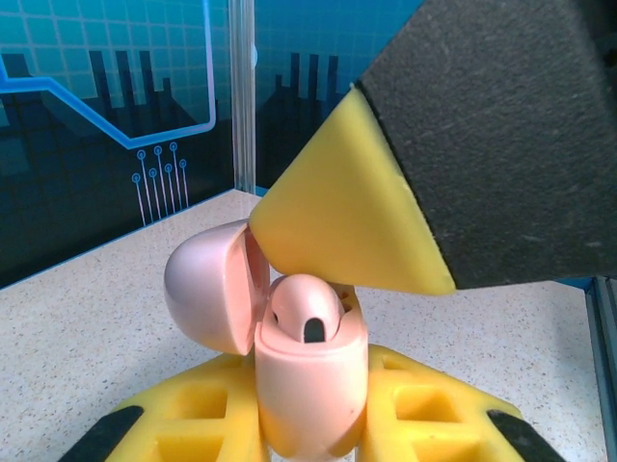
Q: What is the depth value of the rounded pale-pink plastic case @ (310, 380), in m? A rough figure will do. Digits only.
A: 0.06
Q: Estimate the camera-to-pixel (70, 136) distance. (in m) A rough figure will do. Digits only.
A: 0.56
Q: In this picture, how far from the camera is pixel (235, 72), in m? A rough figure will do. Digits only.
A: 0.80
